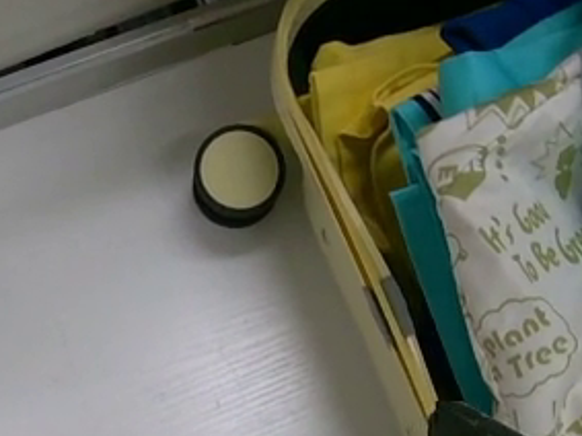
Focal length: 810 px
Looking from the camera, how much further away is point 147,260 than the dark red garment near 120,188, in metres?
Not in view.
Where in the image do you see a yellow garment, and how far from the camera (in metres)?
356,103, 0.440 m
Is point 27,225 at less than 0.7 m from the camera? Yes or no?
Yes.
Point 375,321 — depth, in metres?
~0.395 m.
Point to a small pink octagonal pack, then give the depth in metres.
Small pink octagonal pack not found.
